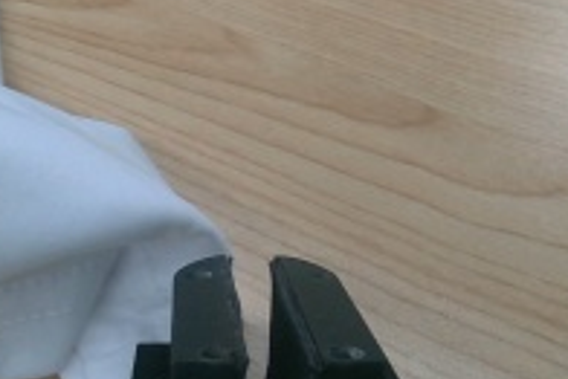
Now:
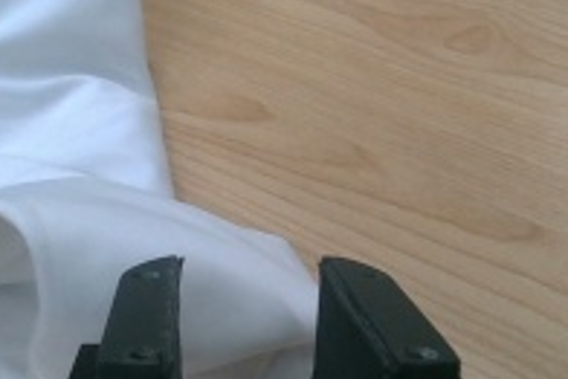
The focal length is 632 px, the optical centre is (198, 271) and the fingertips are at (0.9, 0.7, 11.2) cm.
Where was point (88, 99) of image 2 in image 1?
out of view
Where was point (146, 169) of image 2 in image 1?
out of view
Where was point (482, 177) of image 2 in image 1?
[370, 57]
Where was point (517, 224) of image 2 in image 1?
[409, 107]
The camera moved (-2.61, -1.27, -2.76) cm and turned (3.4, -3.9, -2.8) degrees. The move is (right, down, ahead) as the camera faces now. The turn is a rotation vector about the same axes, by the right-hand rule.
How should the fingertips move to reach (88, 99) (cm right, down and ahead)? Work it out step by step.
In image 1: out of view, so can't triangulate
Estimated depth ~ 18.3 cm
Right of the camera = (x - centre x) * depth / focal length = (88 - 198) * 18.3 / 632 = -3.2 cm
Down from the camera = (y - centre y) * depth / focal length = (99 - 271) * 18.3 / 632 = -5.0 cm
From the fingertips = (right, down, depth) - fingertips = (-3.2, -5.0, 18.3) - (0.9, 0.7, 11.2) = (-4.1, -5.7, 7.1) cm
Between the fingers? no
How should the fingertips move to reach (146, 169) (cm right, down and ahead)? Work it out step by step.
In image 1: out of view, so can't triangulate
Estimated depth ~ 17.4 cm
Right of the camera = (x - centre x) * depth / focal length = (146 - 198) * 17.4 / 632 = -1.4 cm
Down from the camera = (y - centre y) * depth / focal length = (169 - 271) * 17.4 / 632 = -2.8 cm
From the fingertips = (right, down, depth) - fingertips = (-1.4, -2.8, 17.4) - (0.9, 0.7, 11.2) = (-2.3, -3.5, 6.2) cm
Between the fingers? no
